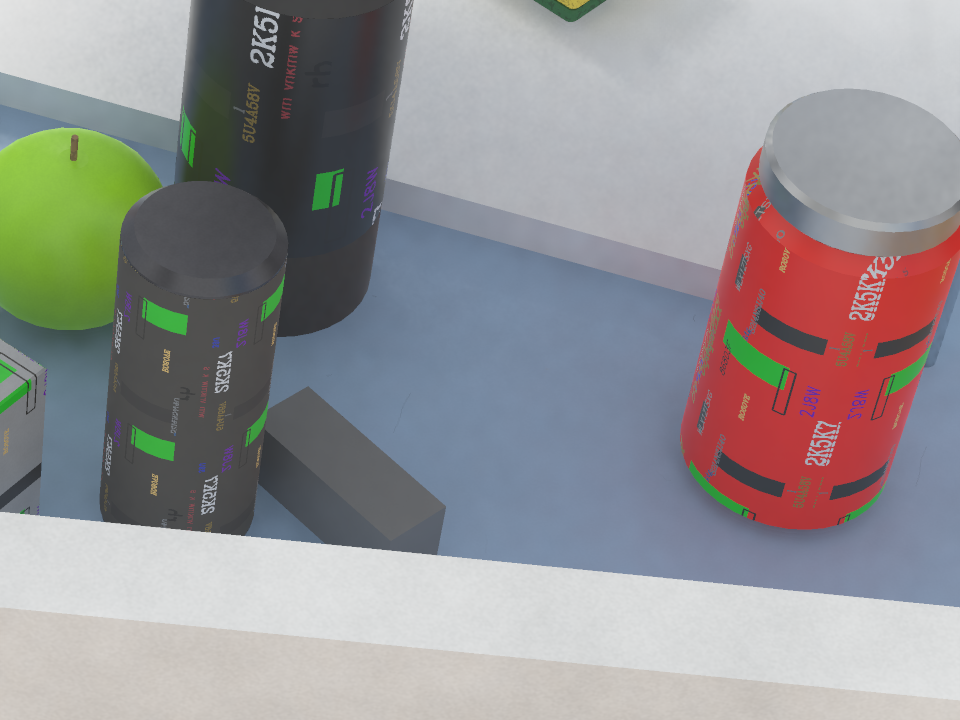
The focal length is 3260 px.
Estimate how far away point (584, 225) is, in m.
1.228
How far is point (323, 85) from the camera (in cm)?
110.3
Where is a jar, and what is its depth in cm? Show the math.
Pixel: (824, 308)
Opposite edges: (772, 525), (884, 93)
Span in pixels = √((884 - 772)² + (525 - 93)²) = 446 px
Actual span ≈ 15.9 cm
Depth = focal length × actual span / span in pixels = 3260 × 15.9 / 446 = 116.2 cm
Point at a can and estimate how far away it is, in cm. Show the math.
Pixel: (191, 358)
Opposite edges: (111, 347), (272, 363)
Span in pixels = √((272 - 111)² + (363 - 347)²) = 162 px
Actual span ≈ 5.2 cm
Depth = focal length × actual span / span in pixels = 3260 × 5.2 / 162 = 104.6 cm
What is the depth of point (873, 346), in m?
1.084
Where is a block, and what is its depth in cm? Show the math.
Pixel: (344, 481)
Opposite edges: (310, 529), (380, 449)
Span in pixels = √((380 - 310)² + (529 - 449)²) = 106 px
Actual span ≈ 3.7 cm
Depth = focal length × actual span / span in pixels = 3260 × 3.7 / 106 = 113.8 cm
